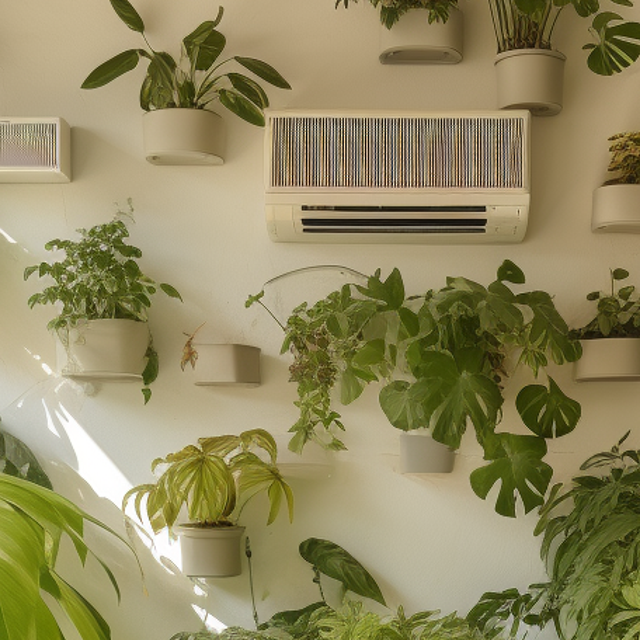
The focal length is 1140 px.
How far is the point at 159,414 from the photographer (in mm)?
3263

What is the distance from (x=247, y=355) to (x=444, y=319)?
0.56 meters

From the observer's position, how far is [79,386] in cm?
330

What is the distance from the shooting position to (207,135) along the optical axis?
3.21 m

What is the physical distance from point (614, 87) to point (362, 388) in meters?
1.14

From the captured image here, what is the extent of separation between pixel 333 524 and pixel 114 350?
0.77 m

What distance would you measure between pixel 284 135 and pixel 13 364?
1.00 meters

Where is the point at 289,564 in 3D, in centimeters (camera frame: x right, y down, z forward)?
(-9, 69, 320)

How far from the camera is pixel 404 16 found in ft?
10.5

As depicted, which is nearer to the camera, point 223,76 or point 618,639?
point 618,639

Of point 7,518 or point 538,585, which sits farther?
point 538,585

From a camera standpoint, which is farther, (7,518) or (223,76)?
(223,76)

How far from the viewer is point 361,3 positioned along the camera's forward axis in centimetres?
334

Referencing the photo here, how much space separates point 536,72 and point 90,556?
5.95 ft

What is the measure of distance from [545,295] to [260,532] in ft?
3.39

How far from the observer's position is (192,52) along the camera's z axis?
10.7 feet

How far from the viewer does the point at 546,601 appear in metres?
2.99

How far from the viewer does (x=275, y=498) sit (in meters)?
3.03

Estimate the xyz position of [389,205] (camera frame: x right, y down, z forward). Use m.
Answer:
(0.19, -0.30, 3.10)

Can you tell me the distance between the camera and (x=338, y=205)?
311 centimetres

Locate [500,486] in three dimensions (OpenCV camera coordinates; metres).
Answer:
(0.49, 0.45, 3.03)
